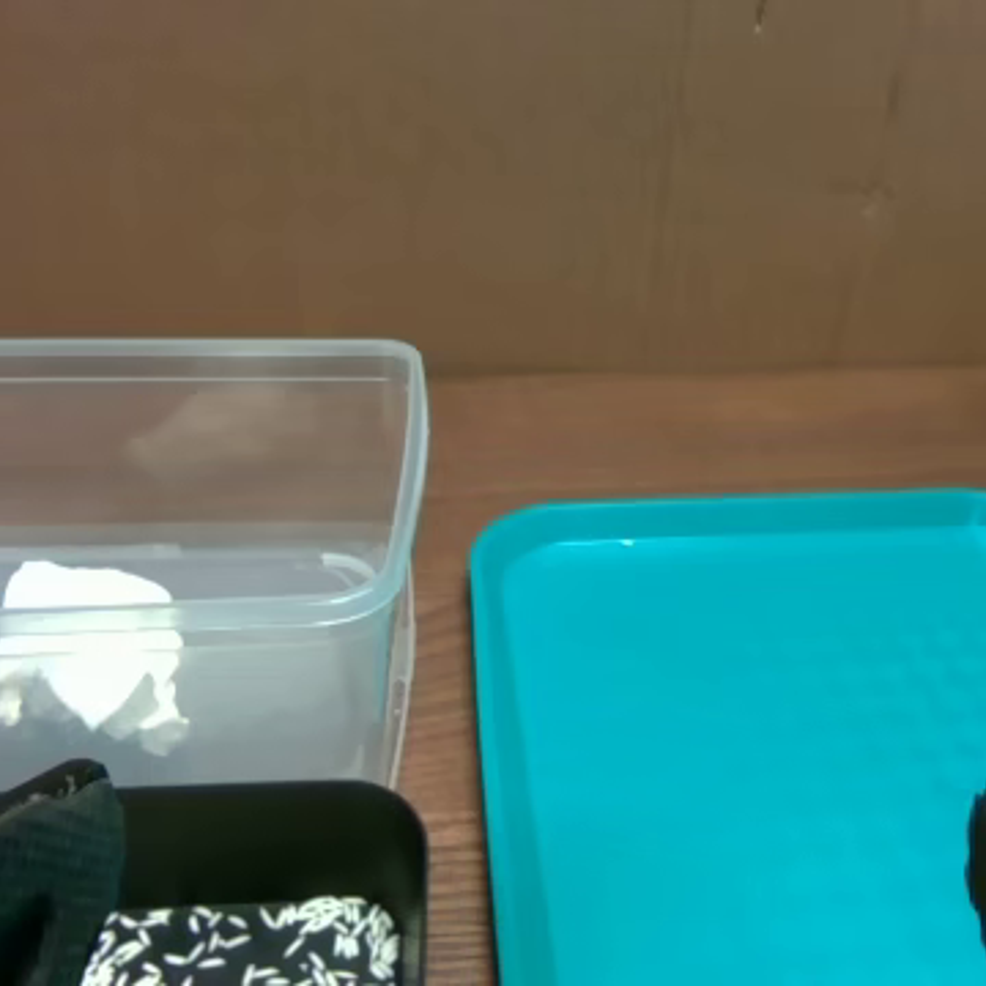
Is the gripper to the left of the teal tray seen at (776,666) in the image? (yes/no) yes
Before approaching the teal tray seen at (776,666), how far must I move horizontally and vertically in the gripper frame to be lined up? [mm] Right: 92 millimeters and down: 151 millimeters.
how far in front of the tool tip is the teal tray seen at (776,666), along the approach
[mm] 225 millimeters.
